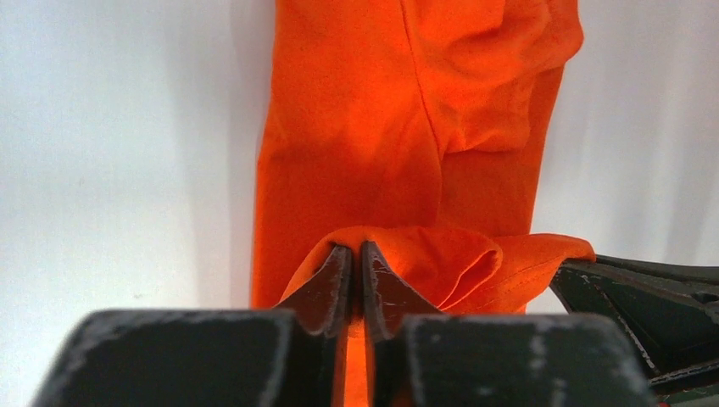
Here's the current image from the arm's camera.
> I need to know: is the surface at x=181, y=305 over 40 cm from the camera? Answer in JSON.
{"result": false}
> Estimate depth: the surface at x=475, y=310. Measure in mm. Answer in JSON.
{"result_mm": 182}
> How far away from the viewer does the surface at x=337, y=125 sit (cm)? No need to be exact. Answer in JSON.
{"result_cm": 18}
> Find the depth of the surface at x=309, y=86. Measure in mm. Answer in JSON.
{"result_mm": 174}
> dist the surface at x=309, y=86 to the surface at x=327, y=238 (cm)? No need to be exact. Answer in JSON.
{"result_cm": 8}
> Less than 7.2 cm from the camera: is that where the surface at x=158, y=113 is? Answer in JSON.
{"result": false}
